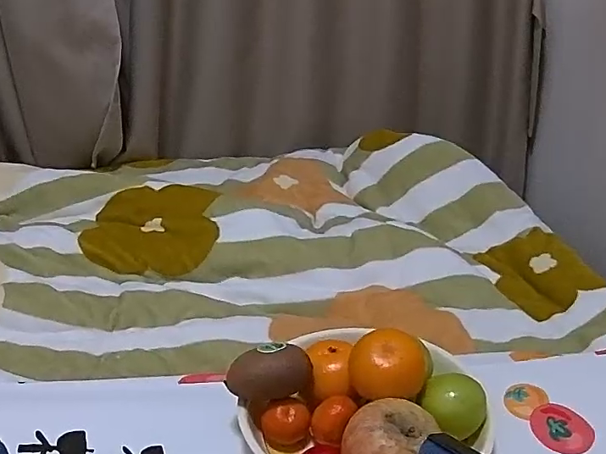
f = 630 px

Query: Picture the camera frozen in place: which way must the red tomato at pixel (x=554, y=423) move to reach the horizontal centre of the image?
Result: Left
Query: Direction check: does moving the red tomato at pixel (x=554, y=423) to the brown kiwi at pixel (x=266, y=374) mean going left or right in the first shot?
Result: Left
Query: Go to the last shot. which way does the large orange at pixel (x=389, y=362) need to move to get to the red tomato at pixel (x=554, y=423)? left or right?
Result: Right
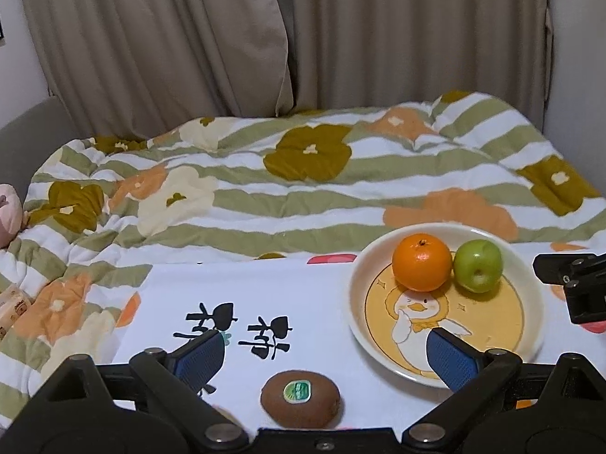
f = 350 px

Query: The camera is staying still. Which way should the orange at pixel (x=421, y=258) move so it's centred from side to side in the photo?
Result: Left
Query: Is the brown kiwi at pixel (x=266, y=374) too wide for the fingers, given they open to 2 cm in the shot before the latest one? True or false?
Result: True
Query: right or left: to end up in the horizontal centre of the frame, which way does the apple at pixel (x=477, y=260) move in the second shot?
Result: Left
